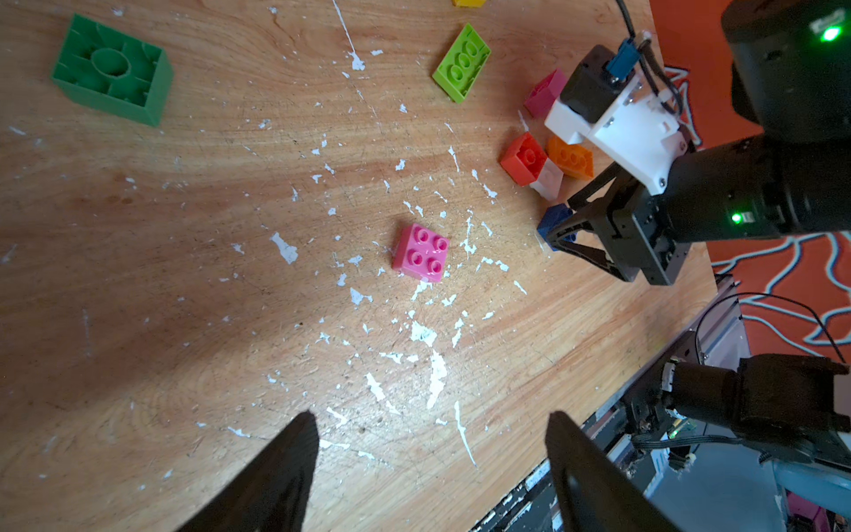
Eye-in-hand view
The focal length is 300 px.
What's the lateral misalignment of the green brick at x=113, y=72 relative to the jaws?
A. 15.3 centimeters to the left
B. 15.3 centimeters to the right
A

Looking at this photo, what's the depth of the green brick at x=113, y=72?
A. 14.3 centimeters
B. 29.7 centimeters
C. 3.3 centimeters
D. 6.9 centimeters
A

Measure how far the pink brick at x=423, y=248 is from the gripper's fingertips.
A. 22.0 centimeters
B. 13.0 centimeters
B

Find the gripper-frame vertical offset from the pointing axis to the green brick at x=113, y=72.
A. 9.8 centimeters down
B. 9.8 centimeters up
B

